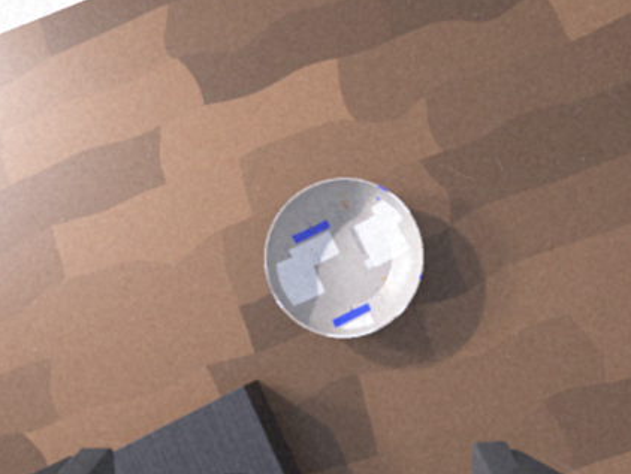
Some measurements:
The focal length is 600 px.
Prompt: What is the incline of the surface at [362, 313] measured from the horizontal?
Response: ~30°.

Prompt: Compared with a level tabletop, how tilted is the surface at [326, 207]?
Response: ~30°.

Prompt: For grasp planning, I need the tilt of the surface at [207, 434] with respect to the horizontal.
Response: ~0°.

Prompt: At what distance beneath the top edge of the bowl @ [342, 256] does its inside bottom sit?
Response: ~2.2 centimeters.

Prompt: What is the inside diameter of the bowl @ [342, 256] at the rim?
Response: ~10.4 centimeters.

